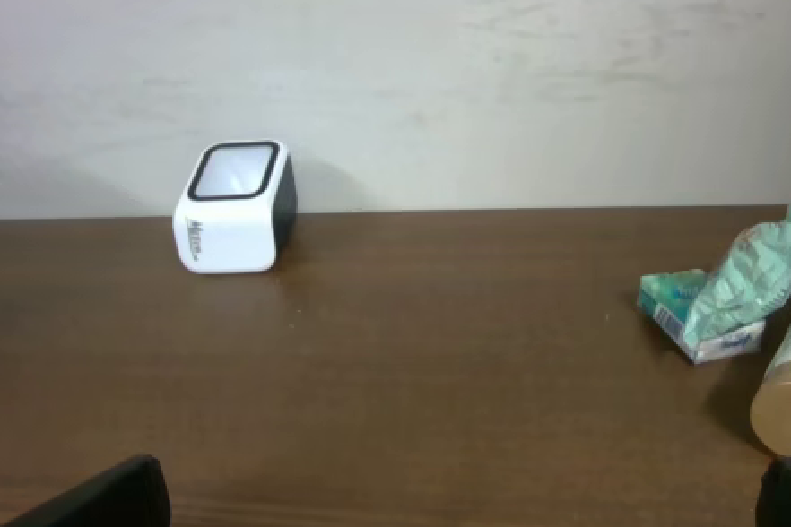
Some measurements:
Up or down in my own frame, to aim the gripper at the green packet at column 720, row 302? Shift down.
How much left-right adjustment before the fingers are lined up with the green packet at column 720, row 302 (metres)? Close to 0.161m to the right.
